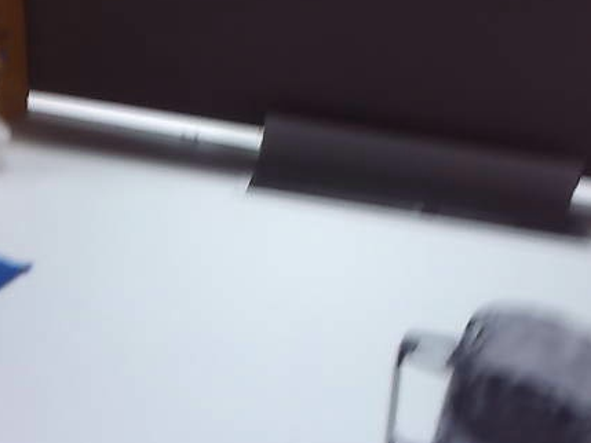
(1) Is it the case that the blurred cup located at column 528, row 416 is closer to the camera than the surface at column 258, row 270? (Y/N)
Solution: Y
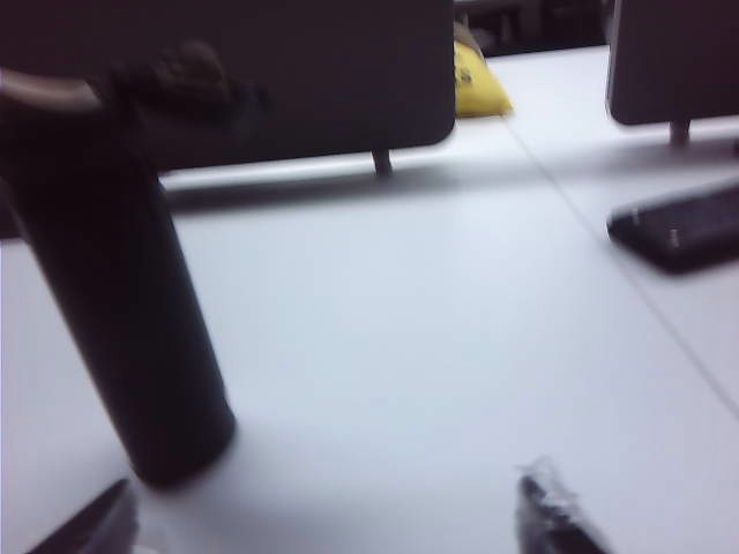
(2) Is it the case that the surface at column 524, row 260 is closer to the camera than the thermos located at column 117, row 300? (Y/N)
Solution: N
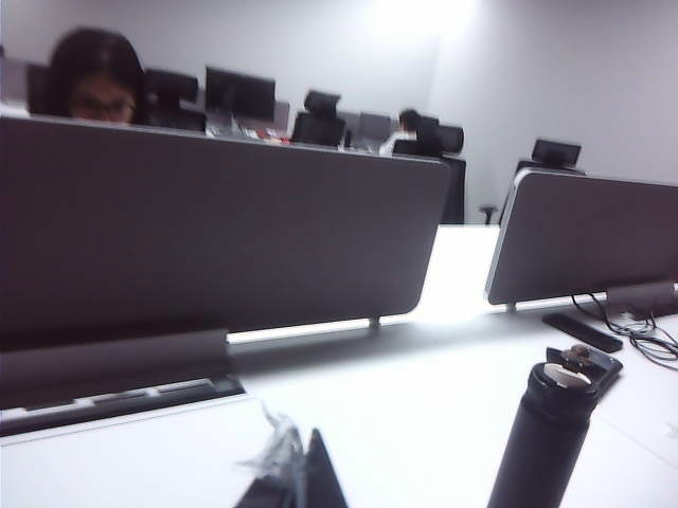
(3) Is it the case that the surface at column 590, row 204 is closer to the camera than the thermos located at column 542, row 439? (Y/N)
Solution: N
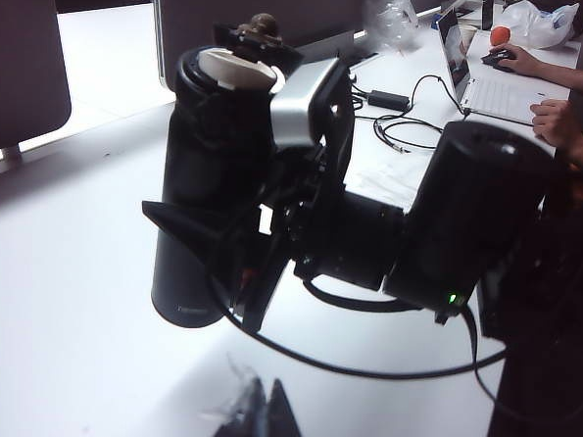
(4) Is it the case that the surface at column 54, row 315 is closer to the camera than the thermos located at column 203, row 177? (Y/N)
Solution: N
